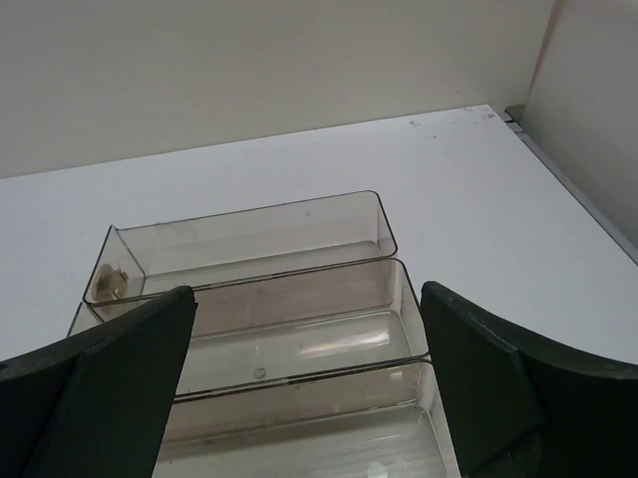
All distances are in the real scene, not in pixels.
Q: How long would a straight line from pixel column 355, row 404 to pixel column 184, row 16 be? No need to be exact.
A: 17 in
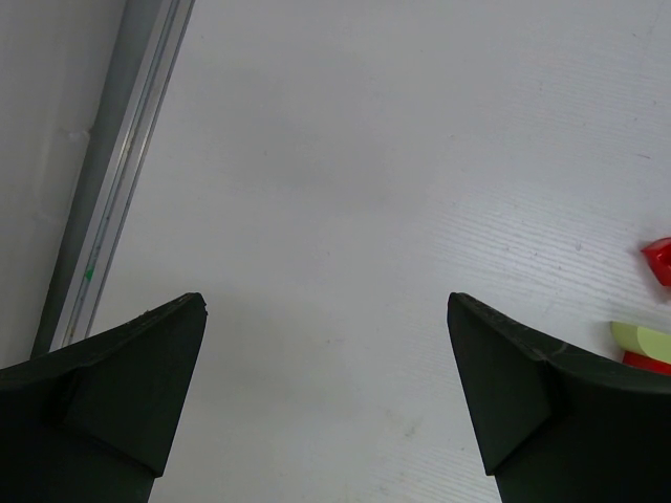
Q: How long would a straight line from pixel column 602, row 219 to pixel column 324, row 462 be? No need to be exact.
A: 12 in
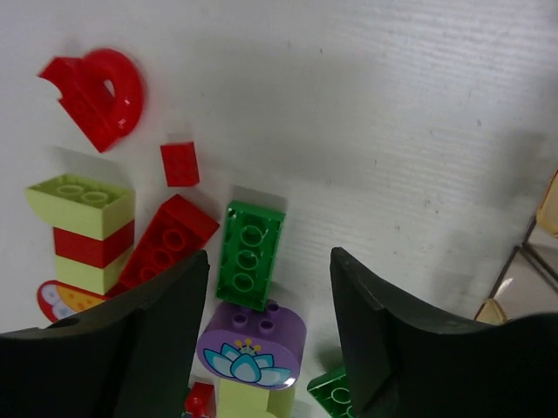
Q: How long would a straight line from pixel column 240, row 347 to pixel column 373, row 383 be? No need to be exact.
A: 5 in
